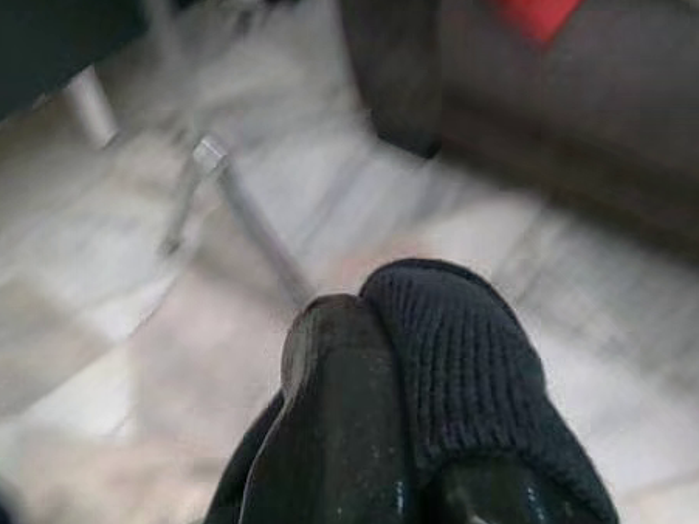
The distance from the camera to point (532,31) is 76.4 cm.
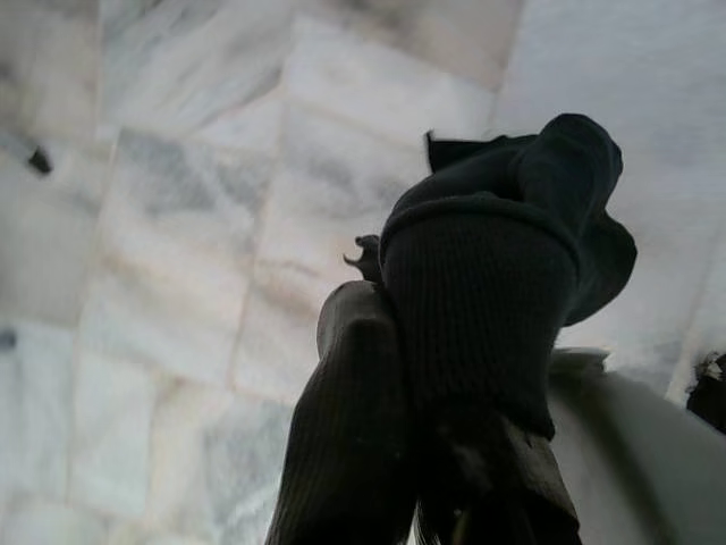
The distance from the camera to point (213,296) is 73.1 cm.
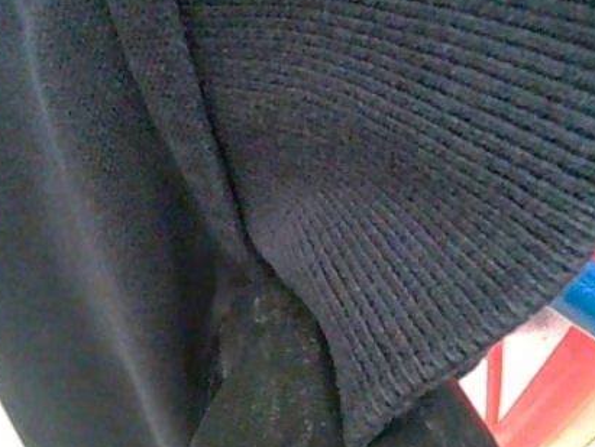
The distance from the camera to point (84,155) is 8.1 cm.
